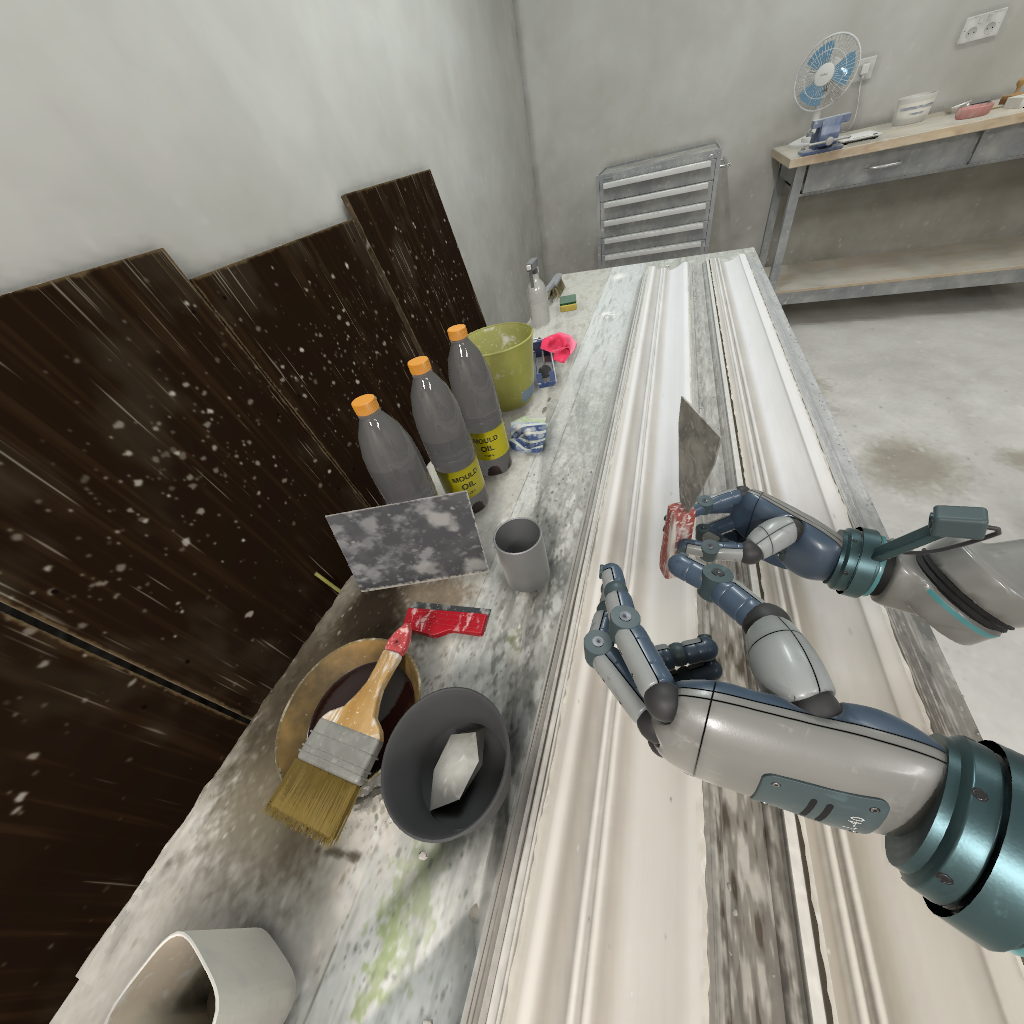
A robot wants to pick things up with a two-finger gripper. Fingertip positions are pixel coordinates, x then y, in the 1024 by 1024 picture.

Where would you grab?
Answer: [[497, 570], [553, 551]]

